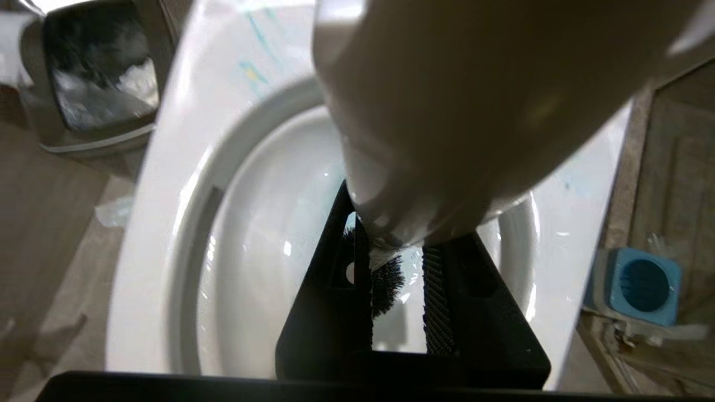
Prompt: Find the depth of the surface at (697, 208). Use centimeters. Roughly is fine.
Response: 74 cm

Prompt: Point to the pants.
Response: Not visible

